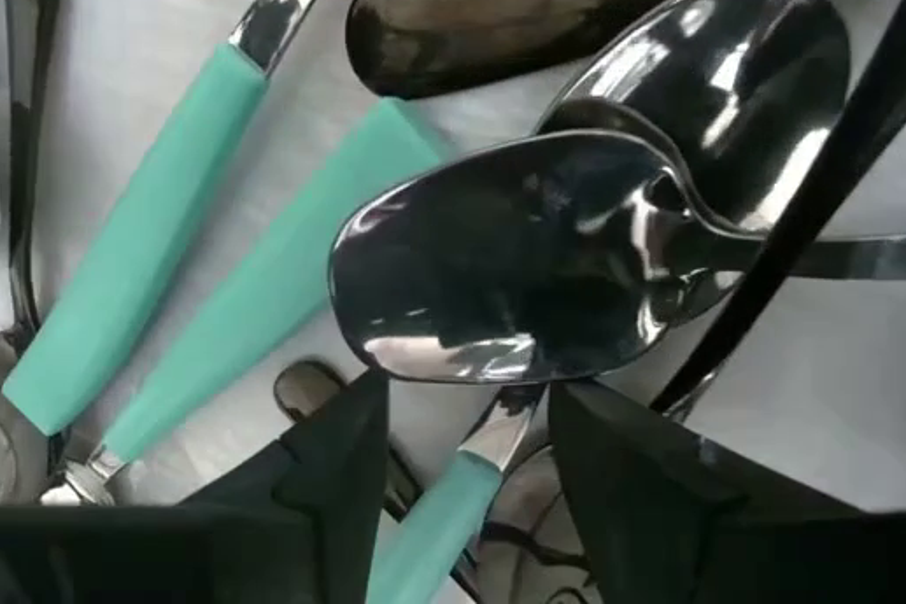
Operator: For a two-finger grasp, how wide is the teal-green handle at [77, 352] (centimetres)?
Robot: 1.5 cm
